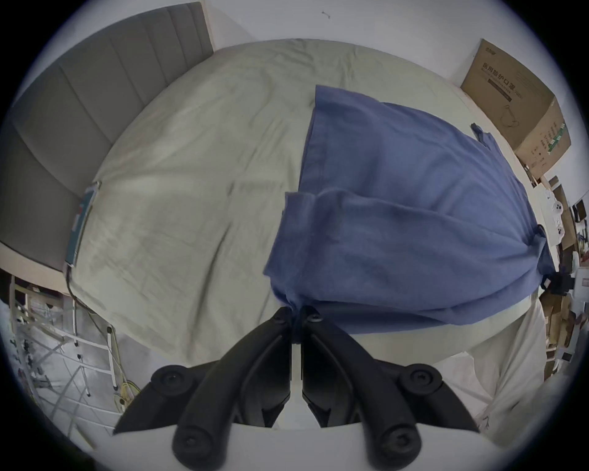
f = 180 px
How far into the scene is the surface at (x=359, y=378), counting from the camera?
4.5 cm.
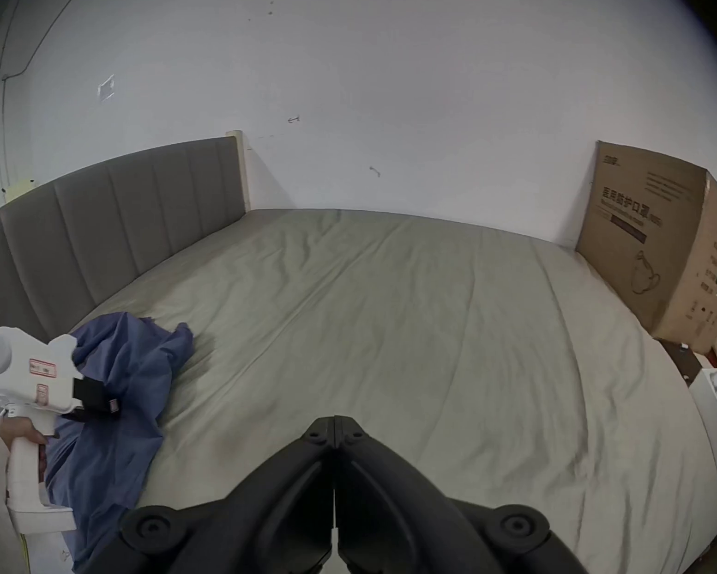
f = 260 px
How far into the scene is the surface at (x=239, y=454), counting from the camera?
22.4 cm.
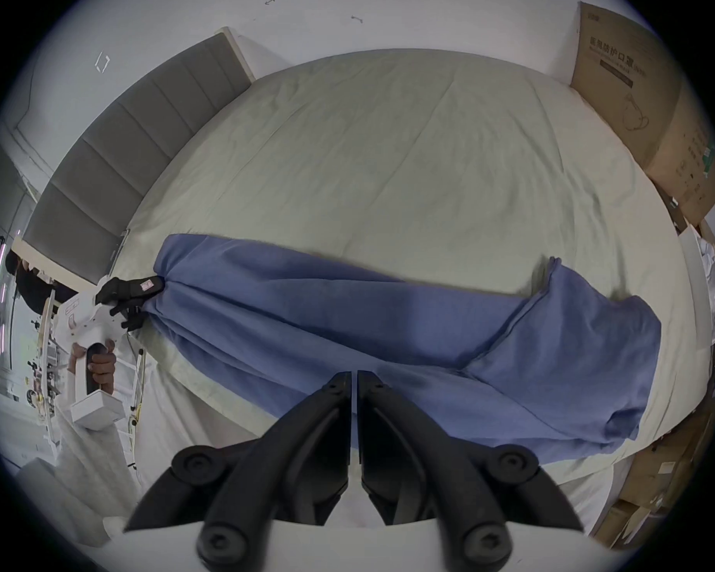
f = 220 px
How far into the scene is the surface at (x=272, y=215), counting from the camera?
24.9 cm.
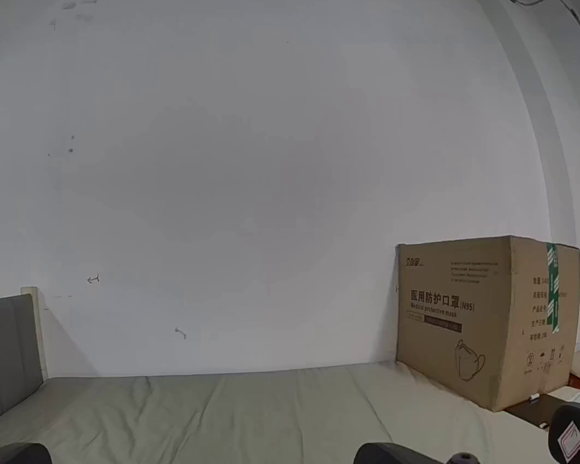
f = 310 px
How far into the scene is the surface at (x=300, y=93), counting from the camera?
131.9 cm.
